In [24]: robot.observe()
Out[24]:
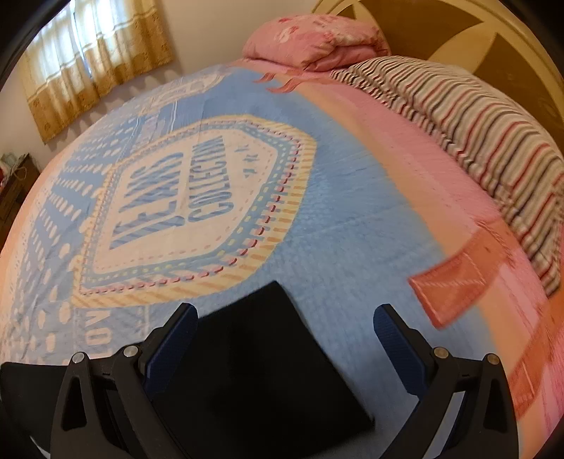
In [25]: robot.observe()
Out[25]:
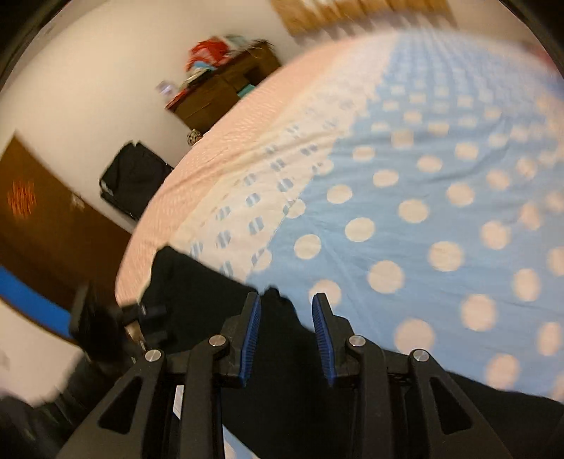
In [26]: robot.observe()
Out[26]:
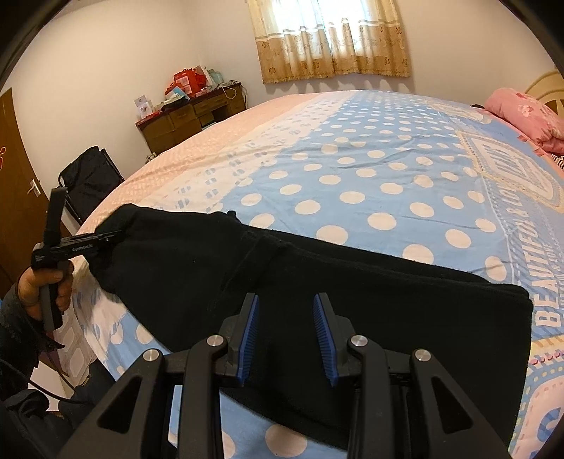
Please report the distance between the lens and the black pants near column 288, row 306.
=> about 6.4 inches
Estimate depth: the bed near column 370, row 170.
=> about 11.7 inches
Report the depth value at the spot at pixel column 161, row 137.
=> about 65.9 inches
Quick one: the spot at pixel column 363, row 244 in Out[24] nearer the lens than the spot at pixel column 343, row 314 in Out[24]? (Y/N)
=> N
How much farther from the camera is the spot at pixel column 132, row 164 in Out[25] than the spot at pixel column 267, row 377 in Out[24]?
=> 55.5 inches
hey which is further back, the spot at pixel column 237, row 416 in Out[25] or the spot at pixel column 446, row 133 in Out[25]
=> the spot at pixel column 446, row 133 in Out[25]
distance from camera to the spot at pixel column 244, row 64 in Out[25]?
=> about 61.4 inches
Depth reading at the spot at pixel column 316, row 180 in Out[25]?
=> about 10.5 inches
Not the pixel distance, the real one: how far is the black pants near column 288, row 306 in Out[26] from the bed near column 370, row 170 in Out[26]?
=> about 9.6 inches
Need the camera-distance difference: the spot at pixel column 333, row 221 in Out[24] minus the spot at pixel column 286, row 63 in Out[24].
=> about -11.9 inches
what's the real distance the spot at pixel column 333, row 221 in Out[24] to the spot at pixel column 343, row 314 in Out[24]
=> about 3.2 inches
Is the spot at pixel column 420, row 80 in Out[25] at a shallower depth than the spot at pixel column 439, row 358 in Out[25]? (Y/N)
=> N
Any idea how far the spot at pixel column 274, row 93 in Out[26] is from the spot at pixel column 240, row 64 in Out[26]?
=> about 23.2 inches
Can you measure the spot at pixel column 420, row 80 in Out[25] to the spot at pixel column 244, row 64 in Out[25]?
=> about 80.1 inches
